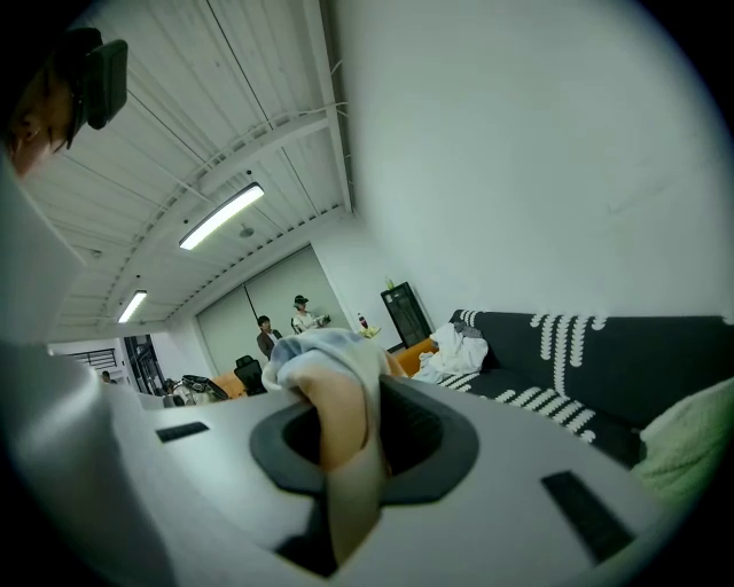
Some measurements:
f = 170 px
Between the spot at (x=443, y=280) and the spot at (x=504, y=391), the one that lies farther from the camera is the spot at (x=443, y=280).
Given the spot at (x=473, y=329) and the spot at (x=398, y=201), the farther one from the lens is the spot at (x=398, y=201).
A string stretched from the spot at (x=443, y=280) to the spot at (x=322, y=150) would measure 68 in.
